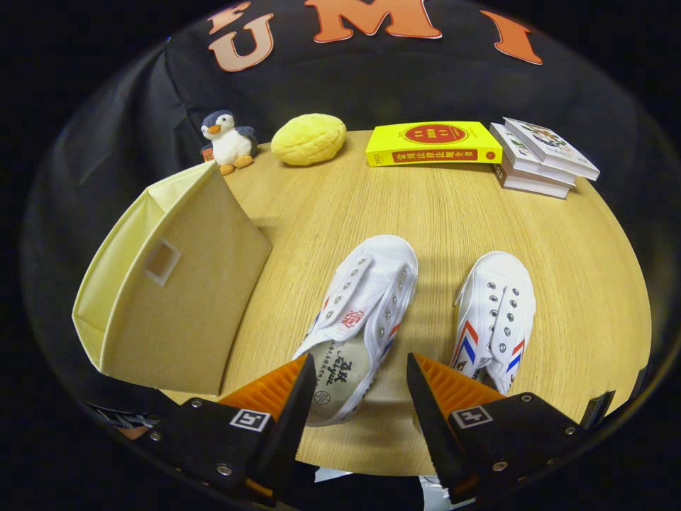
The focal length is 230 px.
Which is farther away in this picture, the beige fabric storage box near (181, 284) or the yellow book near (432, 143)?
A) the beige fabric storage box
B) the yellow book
B)

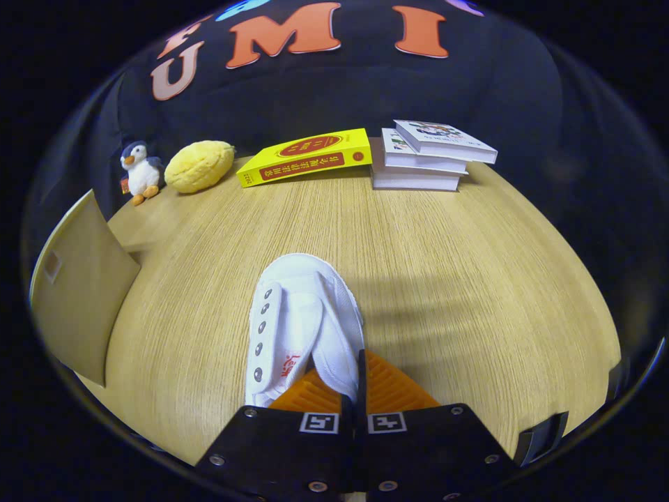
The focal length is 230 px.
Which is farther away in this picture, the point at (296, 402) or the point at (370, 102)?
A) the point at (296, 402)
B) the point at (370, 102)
B)

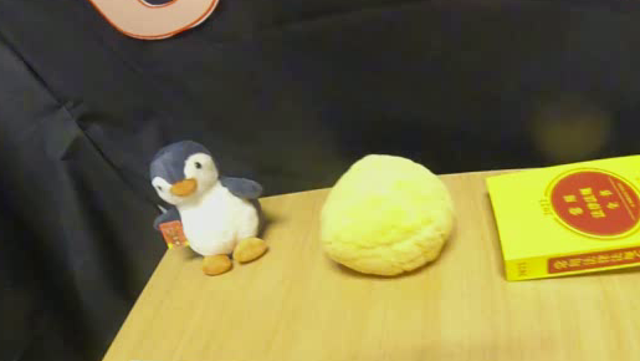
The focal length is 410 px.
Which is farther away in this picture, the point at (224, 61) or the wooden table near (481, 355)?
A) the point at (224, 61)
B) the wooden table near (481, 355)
A)

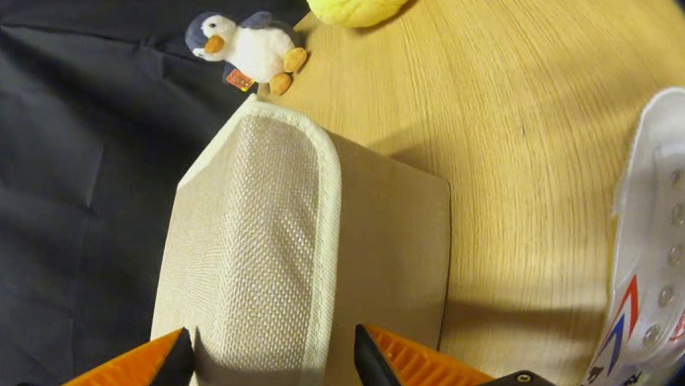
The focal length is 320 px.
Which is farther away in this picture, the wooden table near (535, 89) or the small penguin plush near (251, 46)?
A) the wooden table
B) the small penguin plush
B)

